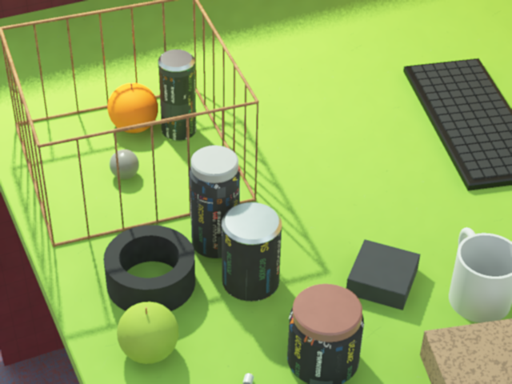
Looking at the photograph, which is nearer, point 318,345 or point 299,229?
point 318,345

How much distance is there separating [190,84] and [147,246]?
0.27m

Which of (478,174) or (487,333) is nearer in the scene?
(487,333)

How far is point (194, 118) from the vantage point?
1.56m

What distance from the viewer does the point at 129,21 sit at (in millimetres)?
1827

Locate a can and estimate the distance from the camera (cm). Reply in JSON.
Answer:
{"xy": [177, 93], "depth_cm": 151.7}

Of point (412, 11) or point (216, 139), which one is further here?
point (412, 11)

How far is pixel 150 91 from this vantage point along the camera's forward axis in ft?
5.15

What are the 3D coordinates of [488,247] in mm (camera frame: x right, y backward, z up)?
(294, -1337, -70)

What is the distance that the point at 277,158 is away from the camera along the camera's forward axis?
155.5 centimetres

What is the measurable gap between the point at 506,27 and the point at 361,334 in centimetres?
83.2

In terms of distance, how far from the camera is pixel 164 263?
1.39 metres

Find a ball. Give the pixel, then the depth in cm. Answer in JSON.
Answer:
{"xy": [126, 164], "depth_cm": 148.4}

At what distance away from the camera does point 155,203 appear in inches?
55.89

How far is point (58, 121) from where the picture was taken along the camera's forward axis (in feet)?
5.29

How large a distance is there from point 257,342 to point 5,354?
3.965 feet

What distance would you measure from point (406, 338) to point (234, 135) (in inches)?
15.87

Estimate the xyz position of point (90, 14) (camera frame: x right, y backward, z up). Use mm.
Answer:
(-238, -1521, 257)

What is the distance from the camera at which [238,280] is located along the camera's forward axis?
1.31 meters
